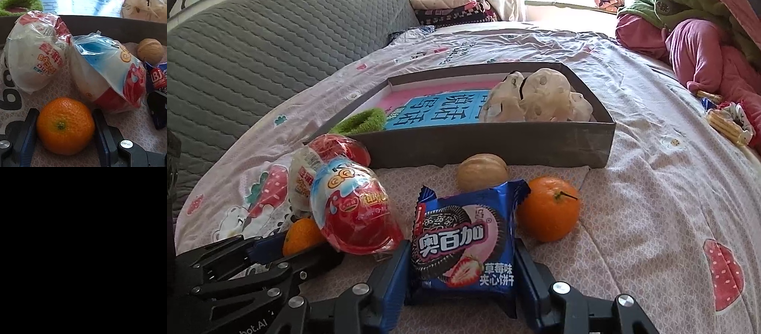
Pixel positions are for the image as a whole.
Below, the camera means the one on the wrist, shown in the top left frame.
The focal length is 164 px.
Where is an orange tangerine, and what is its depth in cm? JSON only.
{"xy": [66, 125], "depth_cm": 9.5}
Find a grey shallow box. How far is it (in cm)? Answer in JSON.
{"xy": [77, 25], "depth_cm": 16.9}
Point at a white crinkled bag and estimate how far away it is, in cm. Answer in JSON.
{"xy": [148, 9], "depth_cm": 20.5}
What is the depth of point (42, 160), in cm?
10.0
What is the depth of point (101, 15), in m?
0.239
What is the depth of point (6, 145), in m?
0.074
